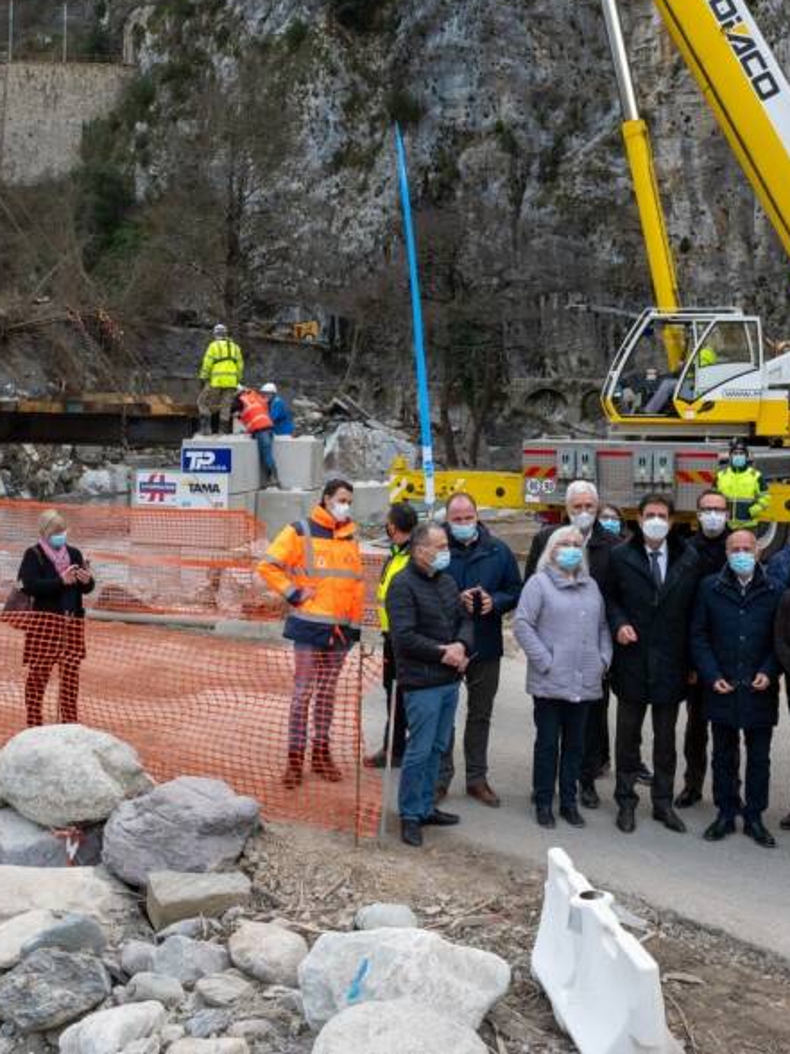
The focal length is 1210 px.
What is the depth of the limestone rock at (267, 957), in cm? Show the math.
Endpoints: (227, 952), (307, 952)
Physical size ≈ 32.5 cm
Apparent size = 307 - 227 = 80 px
Depth = focal length · physical size / apparent size = 1210 · 32.5 / 80 = 491.6 cm
